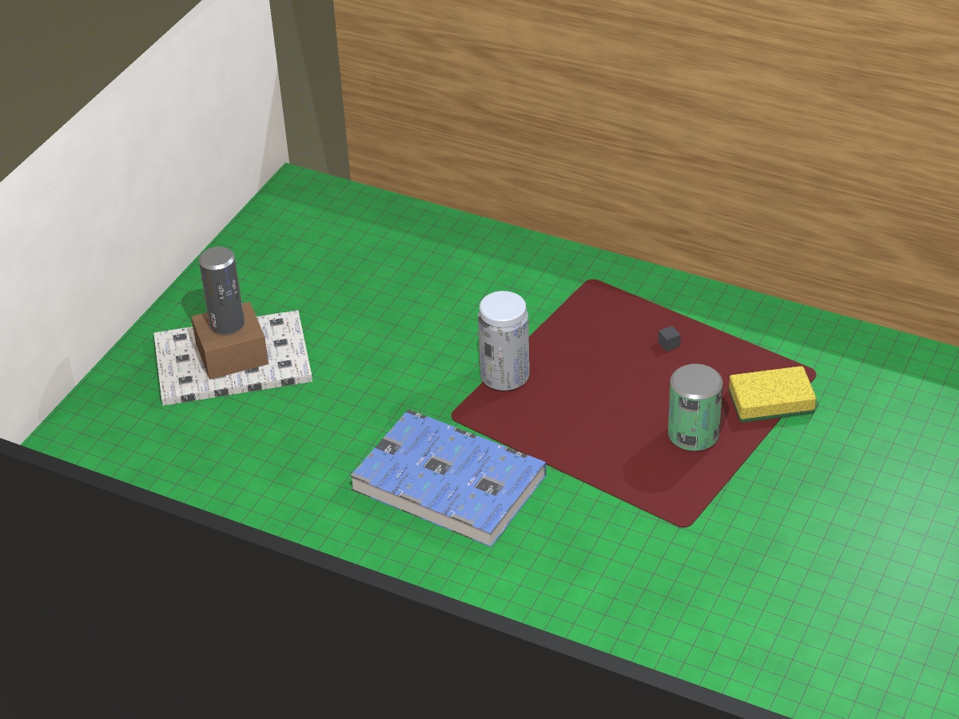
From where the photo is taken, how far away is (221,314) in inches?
111.34

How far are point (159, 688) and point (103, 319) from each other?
0.719 metres

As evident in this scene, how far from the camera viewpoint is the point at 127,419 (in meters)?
2.835

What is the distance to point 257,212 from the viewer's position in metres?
3.204

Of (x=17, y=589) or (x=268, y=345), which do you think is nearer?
(x=17, y=589)

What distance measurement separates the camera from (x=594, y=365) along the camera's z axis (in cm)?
288.5

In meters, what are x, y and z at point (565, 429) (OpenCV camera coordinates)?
(0.126, 0.103, 2.783)

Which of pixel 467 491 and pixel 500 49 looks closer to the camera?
pixel 467 491

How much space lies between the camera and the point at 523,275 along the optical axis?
3055 millimetres

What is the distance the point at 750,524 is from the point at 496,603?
37.8 cm

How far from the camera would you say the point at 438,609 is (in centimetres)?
202.3

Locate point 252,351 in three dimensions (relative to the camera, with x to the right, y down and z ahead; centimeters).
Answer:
(-34.3, -1.3, 286.6)

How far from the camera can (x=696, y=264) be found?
10.986ft

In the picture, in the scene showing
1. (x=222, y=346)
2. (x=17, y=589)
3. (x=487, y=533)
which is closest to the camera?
(x=17, y=589)

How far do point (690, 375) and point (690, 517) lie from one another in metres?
0.205

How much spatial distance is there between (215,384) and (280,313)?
0.184 metres

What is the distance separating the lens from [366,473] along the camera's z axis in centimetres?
269.3
